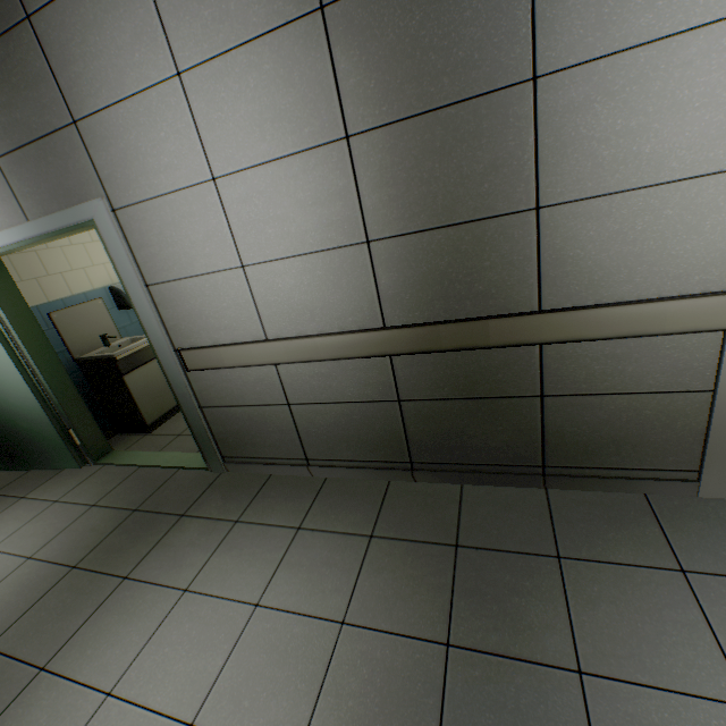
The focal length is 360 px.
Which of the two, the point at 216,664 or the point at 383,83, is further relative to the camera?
the point at 216,664

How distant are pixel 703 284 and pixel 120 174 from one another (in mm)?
3107

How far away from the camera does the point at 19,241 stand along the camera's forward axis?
2.64 meters

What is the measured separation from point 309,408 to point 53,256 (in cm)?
344

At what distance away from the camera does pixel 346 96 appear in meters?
1.67

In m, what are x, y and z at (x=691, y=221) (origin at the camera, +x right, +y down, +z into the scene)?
(1.35, -0.58, 1.49)

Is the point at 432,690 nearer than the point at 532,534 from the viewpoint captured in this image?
Yes

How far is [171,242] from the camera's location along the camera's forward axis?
7.52 ft

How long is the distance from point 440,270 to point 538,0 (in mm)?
1048

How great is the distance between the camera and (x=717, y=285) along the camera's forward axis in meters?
1.56

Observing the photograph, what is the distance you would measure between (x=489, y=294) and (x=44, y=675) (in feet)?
9.72

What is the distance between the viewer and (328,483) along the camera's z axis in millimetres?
2695

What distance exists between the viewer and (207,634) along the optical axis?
6.06 ft

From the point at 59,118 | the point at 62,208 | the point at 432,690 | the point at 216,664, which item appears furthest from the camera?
the point at 62,208

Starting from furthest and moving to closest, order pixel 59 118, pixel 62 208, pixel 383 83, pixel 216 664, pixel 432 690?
1. pixel 62 208
2. pixel 59 118
3. pixel 216 664
4. pixel 383 83
5. pixel 432 690

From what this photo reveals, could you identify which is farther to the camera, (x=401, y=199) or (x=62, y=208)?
(x=62, y=208)

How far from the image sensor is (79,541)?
8.84ft

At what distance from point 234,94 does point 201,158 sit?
0.38 m

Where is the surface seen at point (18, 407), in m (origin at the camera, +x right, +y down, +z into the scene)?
(-3.27, 0.43, 3.45)

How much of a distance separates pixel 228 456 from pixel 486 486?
6.70 feet

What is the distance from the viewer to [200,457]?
336 cm

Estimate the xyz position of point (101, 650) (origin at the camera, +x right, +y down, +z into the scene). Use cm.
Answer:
(-136, 150, 189)

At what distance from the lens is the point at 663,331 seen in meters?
1.66
